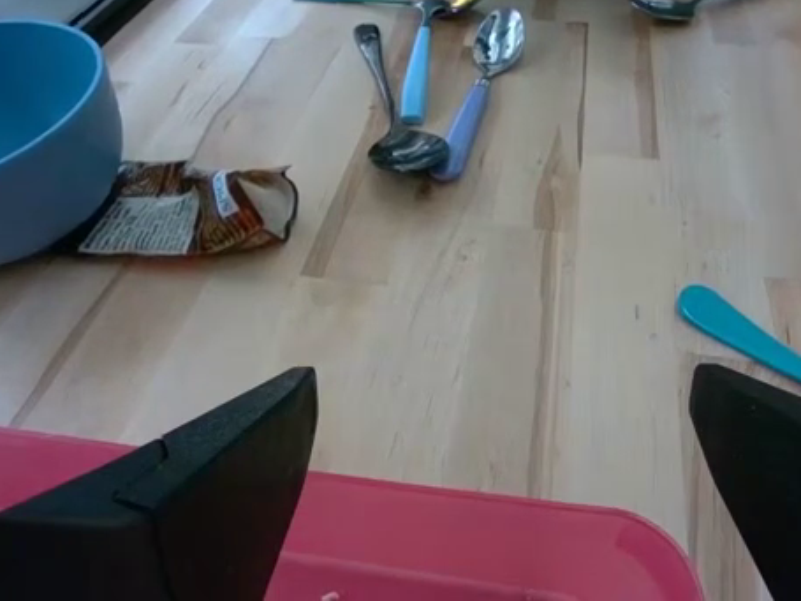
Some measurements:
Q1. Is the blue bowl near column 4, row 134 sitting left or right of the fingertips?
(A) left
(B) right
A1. (A) left

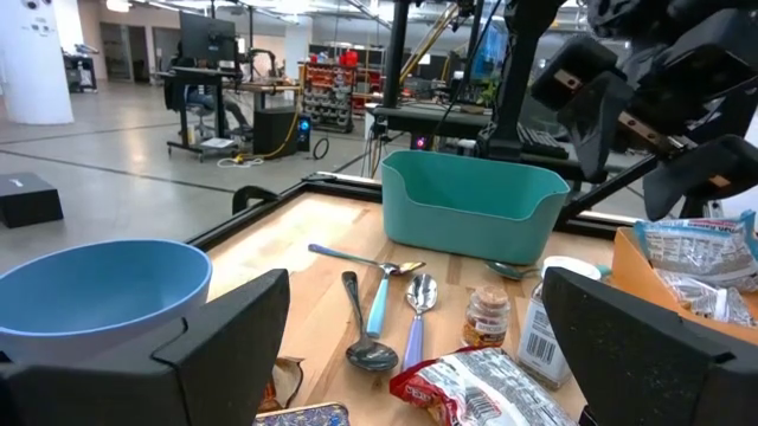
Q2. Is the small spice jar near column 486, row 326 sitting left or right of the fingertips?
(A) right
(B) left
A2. (A) right

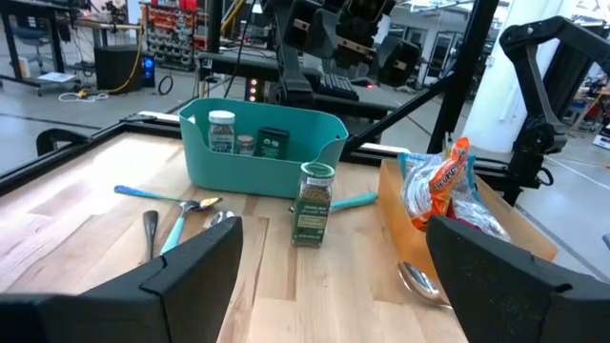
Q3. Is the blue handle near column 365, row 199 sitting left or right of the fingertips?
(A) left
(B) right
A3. (B) right

